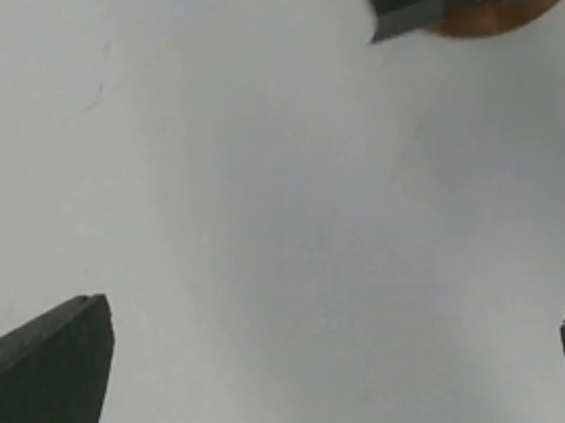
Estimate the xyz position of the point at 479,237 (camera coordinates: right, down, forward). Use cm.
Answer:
(7.5, 1.0, 30.0)

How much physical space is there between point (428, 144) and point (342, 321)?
7.9 cm

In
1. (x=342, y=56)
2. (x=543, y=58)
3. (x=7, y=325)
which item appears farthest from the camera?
(x=7, y=325)

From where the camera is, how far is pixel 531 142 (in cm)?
29.1

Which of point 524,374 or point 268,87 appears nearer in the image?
point 524,374

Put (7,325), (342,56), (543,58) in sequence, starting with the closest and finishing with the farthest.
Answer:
(543,58)
(342,56)
(7,325)

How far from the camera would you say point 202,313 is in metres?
0.352

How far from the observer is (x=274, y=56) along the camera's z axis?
0.335 meters

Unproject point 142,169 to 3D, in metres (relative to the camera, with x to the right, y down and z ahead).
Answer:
(-0.062, -0.019, 0.363)

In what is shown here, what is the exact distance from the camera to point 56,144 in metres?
0.383

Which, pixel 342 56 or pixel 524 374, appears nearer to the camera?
pixel 524 374

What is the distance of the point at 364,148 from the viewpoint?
31.9cm

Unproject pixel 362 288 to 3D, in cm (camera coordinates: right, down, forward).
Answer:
(3.2, 3.1, 32.1)

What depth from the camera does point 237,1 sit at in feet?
1.119

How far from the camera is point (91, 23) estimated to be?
1.224 feet

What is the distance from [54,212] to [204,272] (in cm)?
8.4

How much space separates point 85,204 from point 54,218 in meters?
0.019

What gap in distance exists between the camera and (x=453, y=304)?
1.000 feet

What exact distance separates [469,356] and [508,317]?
0.022 metres

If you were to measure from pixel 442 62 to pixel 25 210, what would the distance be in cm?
21.1

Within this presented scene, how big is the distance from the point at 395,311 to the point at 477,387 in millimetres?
43

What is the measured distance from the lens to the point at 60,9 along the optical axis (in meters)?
0.380
